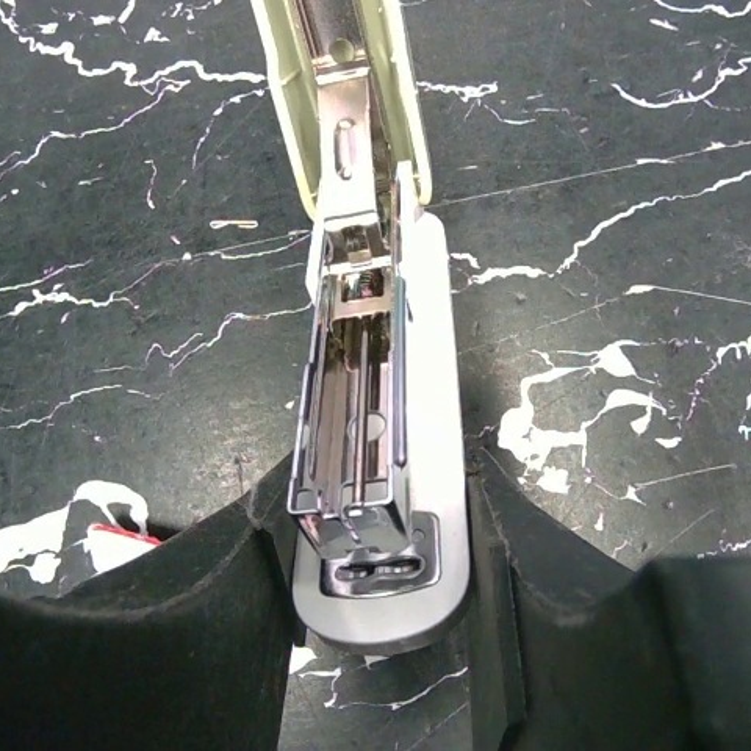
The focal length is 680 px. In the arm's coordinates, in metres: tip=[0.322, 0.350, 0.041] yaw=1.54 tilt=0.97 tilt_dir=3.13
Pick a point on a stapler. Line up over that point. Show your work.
Stapler: at (380, 548)
Where the gripper would land: (387, 462)
Error right in the image ≈ 0.002 m
Error up in the image ≈ -0.014 m
Image right, in the arm's axes = (cos(yaw), sin(yaw)) = (cos(1.54), sin(1.54)) = (0.031, 1.000)
Image up, in the arm's axes = (-sin(yaw), cos(yaw)) = (-1.000, 0.031)
Move = error right · image right + error up · image up = 0.002 · (0.031, 1.000) + (-0.014) · (-1.000, 0.031) = (0.014, 0.002) m
New position = tip + move = (0.322, 0.350) + (0.014, 0.002) = (0.336, 0.352) m
Distance to move = √(0.014² + 0.002²) = 0.014 m
Lined up before the move (within 0.02 m)? 0.014 < 0.02, so yes
